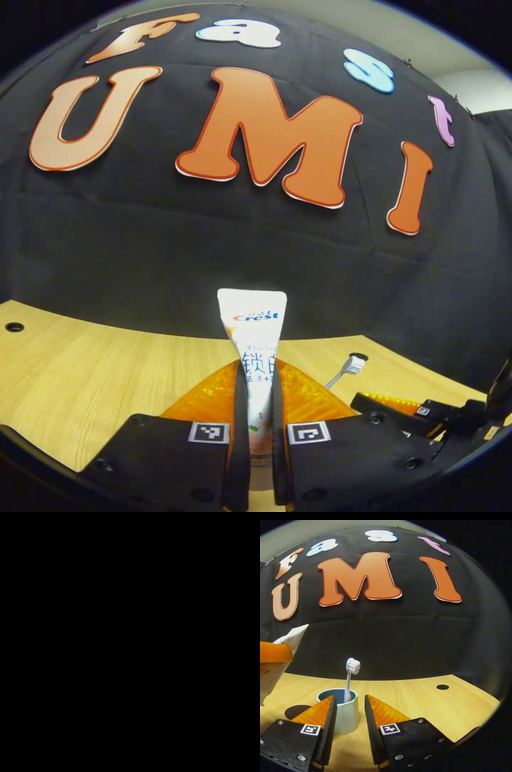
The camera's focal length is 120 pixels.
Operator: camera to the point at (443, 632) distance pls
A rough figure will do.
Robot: 45cm
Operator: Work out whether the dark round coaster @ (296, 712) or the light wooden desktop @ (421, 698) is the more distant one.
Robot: The light wooden desktop
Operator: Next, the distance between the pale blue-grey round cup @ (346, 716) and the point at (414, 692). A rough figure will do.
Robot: 28cm
